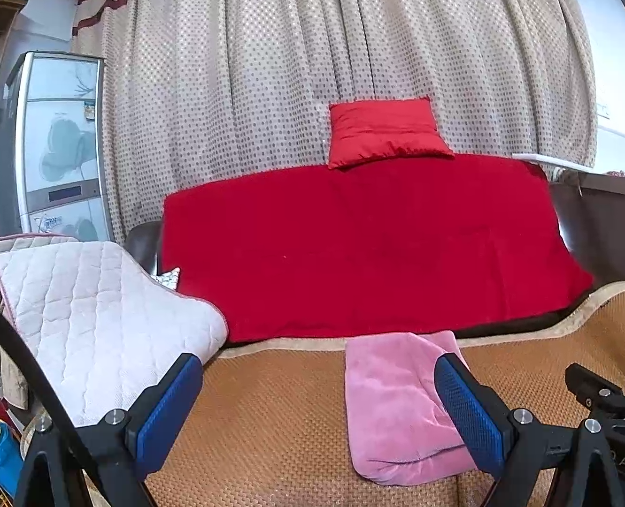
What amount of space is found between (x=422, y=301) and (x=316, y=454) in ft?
1.567

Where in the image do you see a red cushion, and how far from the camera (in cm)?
(383, 132), 90.2 cm

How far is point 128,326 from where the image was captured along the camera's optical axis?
63.1 centimetres

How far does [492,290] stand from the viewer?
2.165 feet

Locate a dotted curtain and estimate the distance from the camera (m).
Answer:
[271,69], 1.000 m

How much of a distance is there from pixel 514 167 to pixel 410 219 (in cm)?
45.5

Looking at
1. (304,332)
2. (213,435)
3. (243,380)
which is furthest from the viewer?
(304,332)

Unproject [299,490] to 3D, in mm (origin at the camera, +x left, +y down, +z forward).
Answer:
(19, 330, 304)

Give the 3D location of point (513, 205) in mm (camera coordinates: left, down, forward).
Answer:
(-621, -160, 729)

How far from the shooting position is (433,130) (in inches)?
36.39

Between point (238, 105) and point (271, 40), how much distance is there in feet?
1.076

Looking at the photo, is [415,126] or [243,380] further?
[415,126]

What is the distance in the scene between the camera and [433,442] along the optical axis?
0.281m

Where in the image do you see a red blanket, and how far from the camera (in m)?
[365, 247], 0.795 m

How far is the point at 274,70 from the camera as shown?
1.002 m

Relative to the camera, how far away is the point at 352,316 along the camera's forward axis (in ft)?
2.413

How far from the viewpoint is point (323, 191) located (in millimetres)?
876

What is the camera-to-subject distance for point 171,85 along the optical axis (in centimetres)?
103.1

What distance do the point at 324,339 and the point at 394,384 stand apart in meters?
0.327

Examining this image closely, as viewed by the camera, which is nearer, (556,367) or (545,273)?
(556,367)
